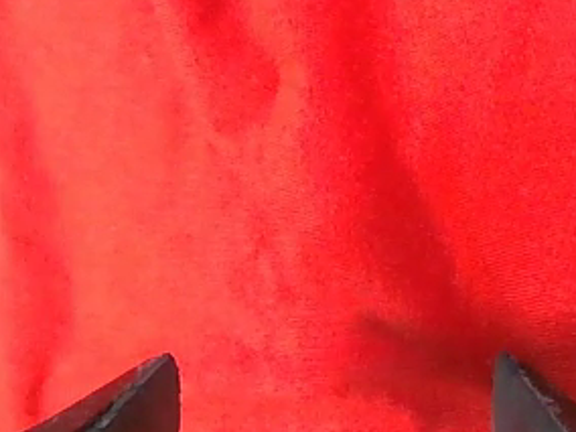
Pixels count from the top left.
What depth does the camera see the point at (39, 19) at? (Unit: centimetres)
21.1

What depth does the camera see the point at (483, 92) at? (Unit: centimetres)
14.0

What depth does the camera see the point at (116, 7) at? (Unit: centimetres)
19.3

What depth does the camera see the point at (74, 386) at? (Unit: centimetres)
22.7

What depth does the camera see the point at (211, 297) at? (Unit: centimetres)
18.4

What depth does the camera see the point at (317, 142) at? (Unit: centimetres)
15.6

